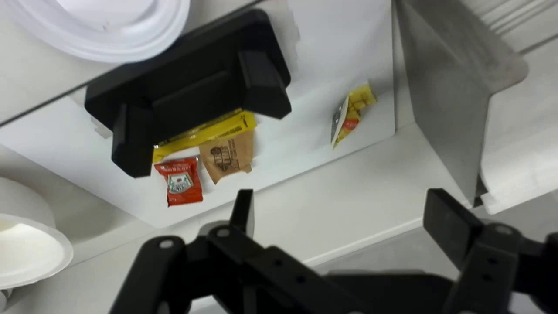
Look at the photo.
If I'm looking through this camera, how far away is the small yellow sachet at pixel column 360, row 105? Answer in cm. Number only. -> 27.9
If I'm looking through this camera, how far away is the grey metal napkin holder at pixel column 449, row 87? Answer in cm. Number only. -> 20.7
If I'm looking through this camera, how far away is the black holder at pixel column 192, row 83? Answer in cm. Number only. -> 21.9
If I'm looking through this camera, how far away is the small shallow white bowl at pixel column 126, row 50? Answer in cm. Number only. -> 19.6
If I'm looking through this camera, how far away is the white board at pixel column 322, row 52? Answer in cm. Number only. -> 24.3
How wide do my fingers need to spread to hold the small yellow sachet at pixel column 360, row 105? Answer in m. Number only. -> 0.022
